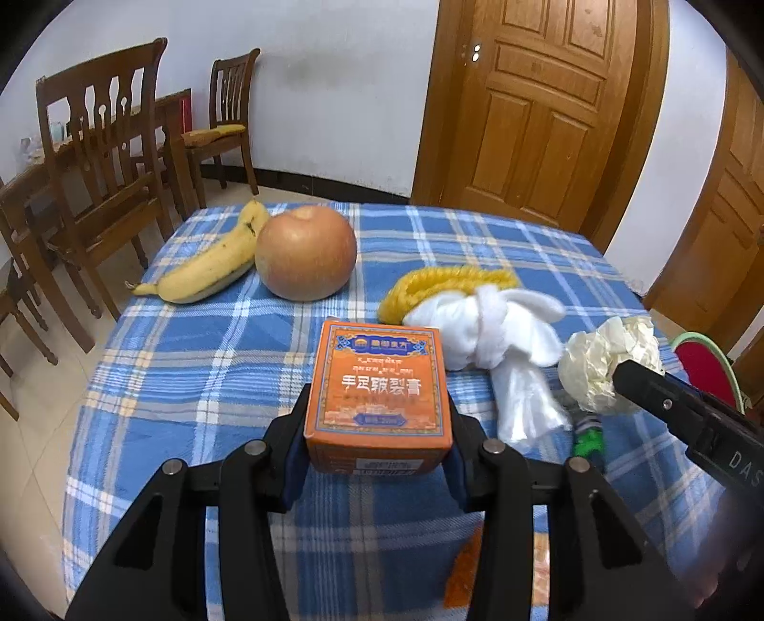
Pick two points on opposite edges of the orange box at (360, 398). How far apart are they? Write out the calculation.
Physical size ≈ 4.2 cm
Endpoints: (310, 394), (448, 405)
Apparent size = √((448 - 310)² + (405 - 394)²) = 138 px
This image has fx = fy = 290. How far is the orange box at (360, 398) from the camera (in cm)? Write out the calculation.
Distance = focal length · physical size / apparent size = 290 · 4.2 / 138 = 8.8 cm
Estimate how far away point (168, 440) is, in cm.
12.1
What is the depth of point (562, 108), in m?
0.885
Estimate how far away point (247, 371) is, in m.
0.158
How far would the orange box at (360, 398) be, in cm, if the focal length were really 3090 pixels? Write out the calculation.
Distance = focal length · physical size / apparent size = 3090 · 4.2 / 138 = 94.0 cm
